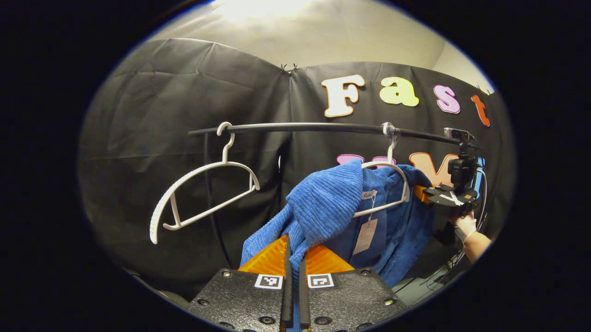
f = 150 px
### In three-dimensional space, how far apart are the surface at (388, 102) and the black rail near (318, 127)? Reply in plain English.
65.9 cm or so.

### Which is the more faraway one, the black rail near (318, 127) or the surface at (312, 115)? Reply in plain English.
I'd go with the surface at (312, 115).

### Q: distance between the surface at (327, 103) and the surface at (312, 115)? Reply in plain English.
Close to 12.7 cm.

